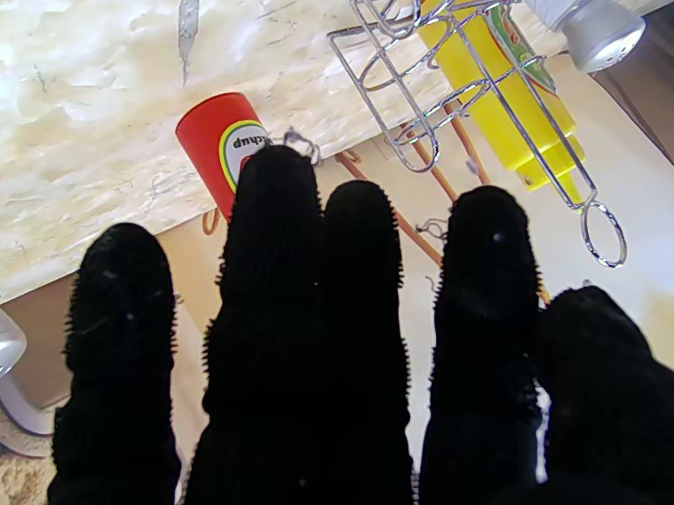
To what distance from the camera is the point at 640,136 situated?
66.2 centimetres

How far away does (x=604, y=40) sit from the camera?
0.829 feet

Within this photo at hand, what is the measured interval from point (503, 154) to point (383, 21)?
0.108 m

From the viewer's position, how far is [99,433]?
9.8cm

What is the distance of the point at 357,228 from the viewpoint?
0.098 meters

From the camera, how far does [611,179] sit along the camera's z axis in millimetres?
624

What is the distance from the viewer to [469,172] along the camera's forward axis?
0.564m

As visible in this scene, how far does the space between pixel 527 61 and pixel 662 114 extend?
1.860 ft

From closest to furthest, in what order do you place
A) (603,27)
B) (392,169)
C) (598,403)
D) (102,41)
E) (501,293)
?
(598,403), (501,293), (102,41), (603,27), (392,169)

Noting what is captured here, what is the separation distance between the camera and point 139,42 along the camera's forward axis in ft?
0.650

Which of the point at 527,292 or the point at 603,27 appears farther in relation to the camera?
the point at 603,27

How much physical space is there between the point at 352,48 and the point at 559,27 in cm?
12.3

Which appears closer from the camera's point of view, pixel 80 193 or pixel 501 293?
pixel 501 293

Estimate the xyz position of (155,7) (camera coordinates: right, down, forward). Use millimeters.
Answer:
(-67, -92, 186)

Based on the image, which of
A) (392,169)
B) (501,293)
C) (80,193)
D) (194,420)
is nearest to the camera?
(501,293)

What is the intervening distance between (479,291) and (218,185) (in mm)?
201

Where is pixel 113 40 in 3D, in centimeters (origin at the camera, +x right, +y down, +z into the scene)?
(-8.4, -8.1, 19.0)

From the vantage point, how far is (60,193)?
11.11 inches

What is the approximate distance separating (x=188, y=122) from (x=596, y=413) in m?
0.254

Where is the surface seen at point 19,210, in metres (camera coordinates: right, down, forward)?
(-0.172, -0.023, 0.276)

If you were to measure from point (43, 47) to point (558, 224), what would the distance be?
0.555 m

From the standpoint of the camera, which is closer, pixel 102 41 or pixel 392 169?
pixel 102 41

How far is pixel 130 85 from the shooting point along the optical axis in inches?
8.77
